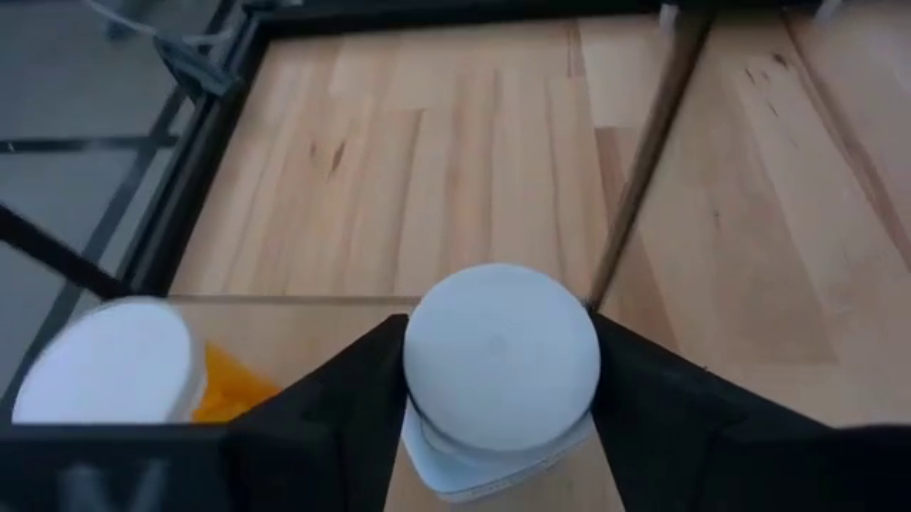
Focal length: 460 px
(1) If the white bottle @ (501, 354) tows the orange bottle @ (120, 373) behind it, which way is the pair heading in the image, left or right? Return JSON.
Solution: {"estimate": "right"}
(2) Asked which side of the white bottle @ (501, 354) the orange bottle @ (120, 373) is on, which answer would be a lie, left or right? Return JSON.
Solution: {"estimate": "right"}
